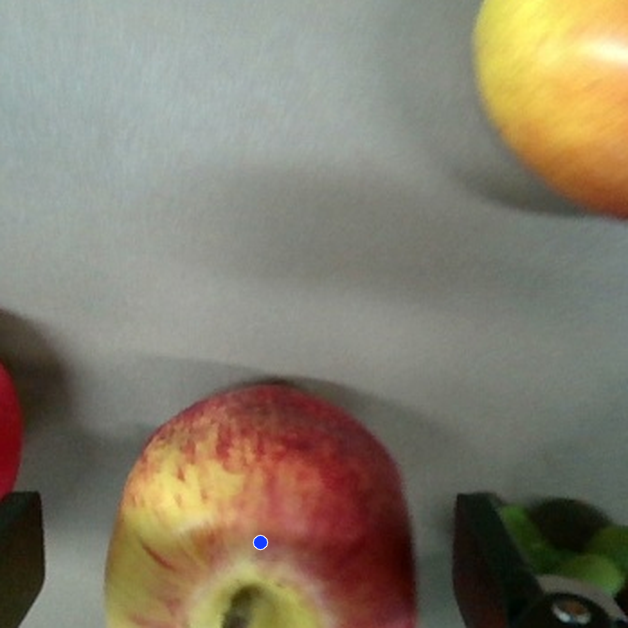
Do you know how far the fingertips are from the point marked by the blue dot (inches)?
1.3

